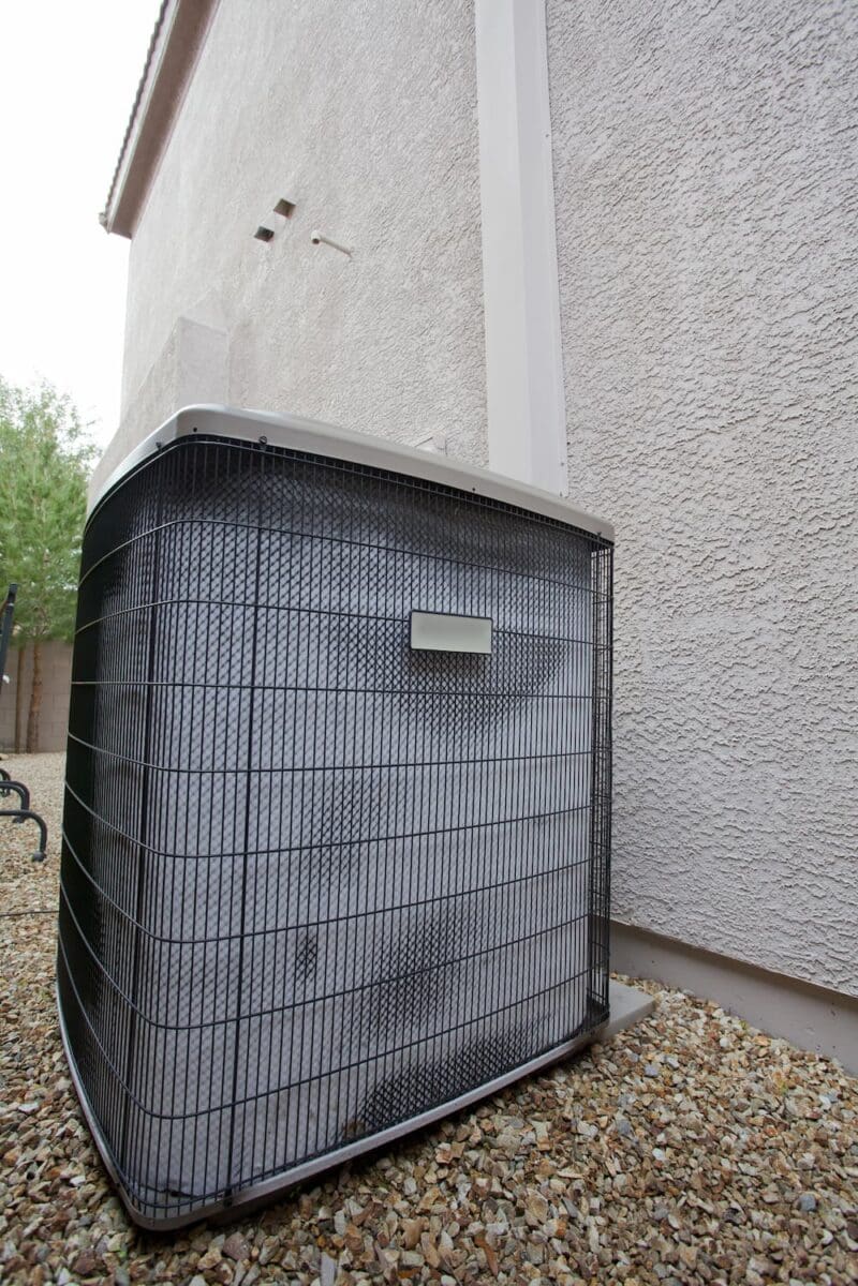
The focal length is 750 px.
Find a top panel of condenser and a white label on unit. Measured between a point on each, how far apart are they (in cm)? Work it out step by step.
Top panel of condenser: at (352, 451), depth: about 112.7 cm
White label on unit: at (450, 632), depth: about 125.8 cm
Gap across the image: about 31.0 cm
Depth gap = 125.8 - 112.7 = 13.1 cm
Total distance = sqrt(gap across the image^2 + depth gap^2) = sqrt(31.0^2 + 13.1^2) = 33.7 cm
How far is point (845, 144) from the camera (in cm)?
148.0
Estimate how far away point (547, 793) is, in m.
1.417
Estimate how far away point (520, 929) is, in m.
1.368
